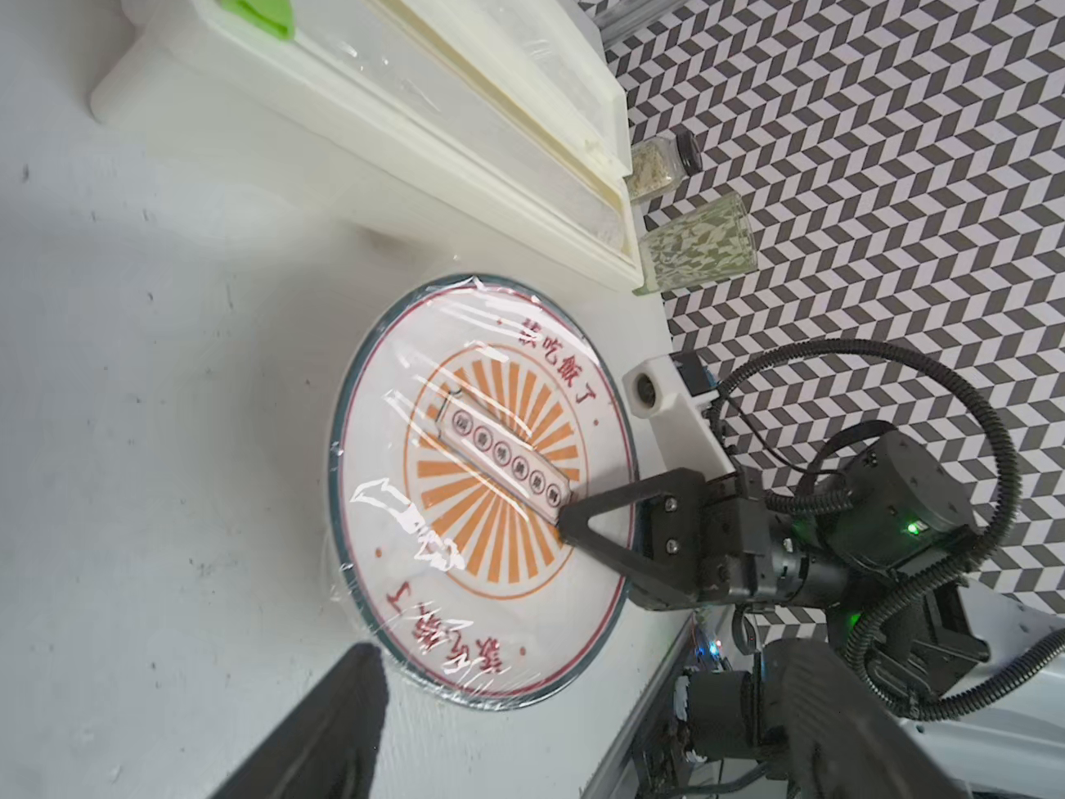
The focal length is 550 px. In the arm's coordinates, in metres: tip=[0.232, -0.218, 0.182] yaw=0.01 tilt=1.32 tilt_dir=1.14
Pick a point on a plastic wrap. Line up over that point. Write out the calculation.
Plastic wrap: at (477, 422)
Where the gripper would land: (72, 670)
Gap right in the image ≈ 0.100 m
Gap up in the image ≈ 0.098 m
Image right, in the arm's axes = (cos(yaw), sin(yaw)) = (cos(0.01), sin(0.01)) = (1.000, 0.010)
Image up, in the arm's axes = (-sin(yaw), cos(yaw)) = (-0.010, 1.000)
Move = gap right × image right + gap up × image up = 0.100 × (1.000, 0.010) + 0.098 × (-0.010, 1.000) = (0.099, 0.099) m
Goal = tip + move = (0.232, -0.218) + (0.099, 0.099) = (0.331, -0.119) m
Length of the move = √(0.099² + 0.099²) = 0.140 m
Lined up already (within 0.02 m)? 0.140 ≥ 0.02, so no
